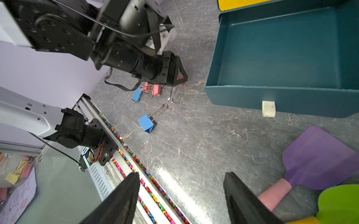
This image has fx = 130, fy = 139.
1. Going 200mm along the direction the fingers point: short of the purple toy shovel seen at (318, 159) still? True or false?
False
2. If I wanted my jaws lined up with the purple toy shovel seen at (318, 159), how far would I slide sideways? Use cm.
right: 22.6
